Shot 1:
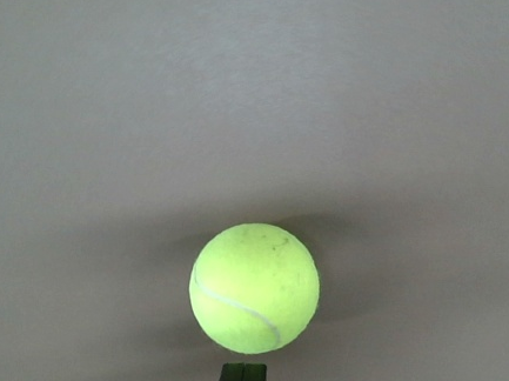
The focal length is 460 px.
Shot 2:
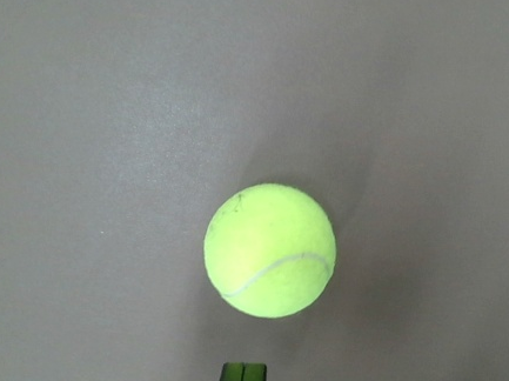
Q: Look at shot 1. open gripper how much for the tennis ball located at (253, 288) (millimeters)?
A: roughly 55 mm
